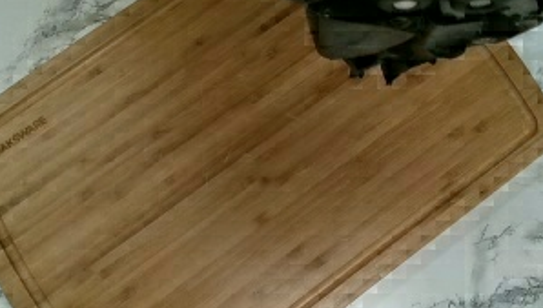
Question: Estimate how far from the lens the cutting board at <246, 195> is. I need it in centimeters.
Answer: 42.4

